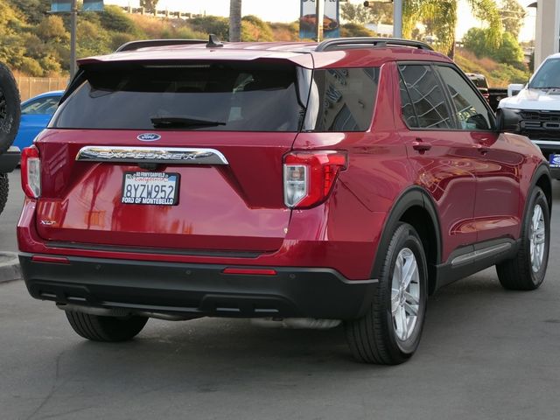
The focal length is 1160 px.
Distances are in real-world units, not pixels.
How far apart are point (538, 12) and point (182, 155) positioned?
139 ft

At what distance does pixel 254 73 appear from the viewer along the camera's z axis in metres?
5.84

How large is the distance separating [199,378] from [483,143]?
105 inches

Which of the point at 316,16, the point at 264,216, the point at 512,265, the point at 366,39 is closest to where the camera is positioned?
the point at 264,216

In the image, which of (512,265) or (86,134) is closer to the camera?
(86,134)

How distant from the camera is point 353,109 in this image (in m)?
5.99

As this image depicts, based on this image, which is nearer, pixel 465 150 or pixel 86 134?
pixel 86 134

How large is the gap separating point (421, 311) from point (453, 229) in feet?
2.28

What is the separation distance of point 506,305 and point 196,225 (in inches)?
131

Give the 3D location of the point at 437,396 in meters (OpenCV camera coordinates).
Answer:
(0.76, 0.91, 5.63)

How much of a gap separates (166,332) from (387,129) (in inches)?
79.8

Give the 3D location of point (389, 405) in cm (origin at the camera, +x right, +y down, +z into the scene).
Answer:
(52, 93, 548)

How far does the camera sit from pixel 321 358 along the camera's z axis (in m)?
6.50

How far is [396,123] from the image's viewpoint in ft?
20.8

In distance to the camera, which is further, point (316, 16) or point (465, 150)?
point (316, 16)

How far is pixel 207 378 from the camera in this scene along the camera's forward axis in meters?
6.04

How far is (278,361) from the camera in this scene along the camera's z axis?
21.1 ft

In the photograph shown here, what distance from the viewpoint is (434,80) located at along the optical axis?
23.6ft

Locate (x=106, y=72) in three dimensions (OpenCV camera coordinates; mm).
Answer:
(-920, -730, 6133)

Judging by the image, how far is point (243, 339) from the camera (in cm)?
702

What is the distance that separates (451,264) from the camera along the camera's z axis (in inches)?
277

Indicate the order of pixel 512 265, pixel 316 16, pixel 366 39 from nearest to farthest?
pixel 366 39
pixel 512 265
pixel 316 16

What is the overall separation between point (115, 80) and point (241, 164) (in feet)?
3.12
